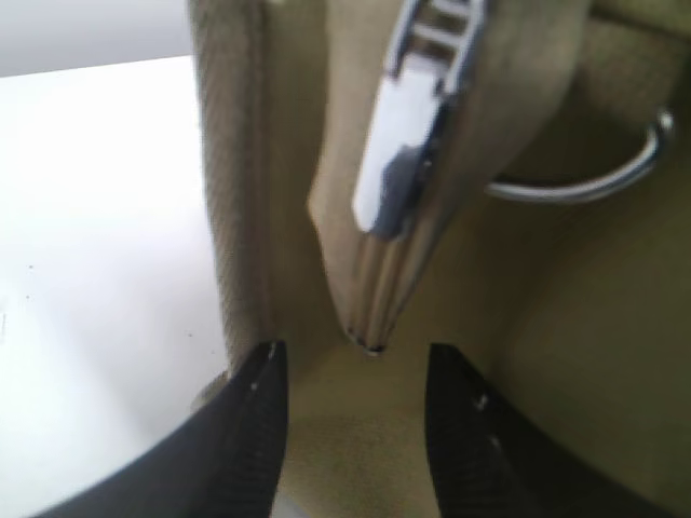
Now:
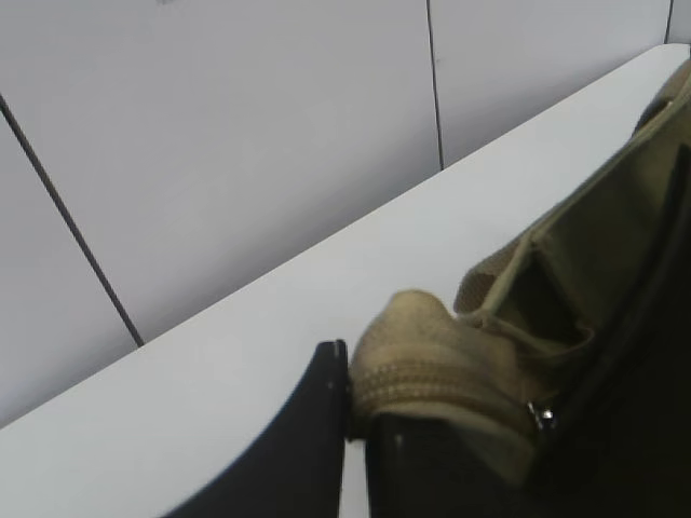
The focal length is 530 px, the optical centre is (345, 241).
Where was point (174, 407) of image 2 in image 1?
out of view
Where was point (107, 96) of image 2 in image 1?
out of view
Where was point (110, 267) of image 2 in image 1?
out of view
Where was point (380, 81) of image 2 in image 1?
out of view
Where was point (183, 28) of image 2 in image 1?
out of view
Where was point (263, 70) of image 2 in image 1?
out of view
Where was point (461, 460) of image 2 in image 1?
on the gripper
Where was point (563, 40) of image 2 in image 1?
out of view
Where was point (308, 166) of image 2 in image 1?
out of view
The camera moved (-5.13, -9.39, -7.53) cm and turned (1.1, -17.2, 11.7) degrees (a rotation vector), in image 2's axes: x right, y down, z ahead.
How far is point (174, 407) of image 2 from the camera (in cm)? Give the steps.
Same point in image 1: out of view, so can't triangulate
Depth ≈ 37.4 cm
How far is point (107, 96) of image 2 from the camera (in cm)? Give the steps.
Same point in image 1: out of view, so can't triangulate
Depth ≈ 37.3 cm
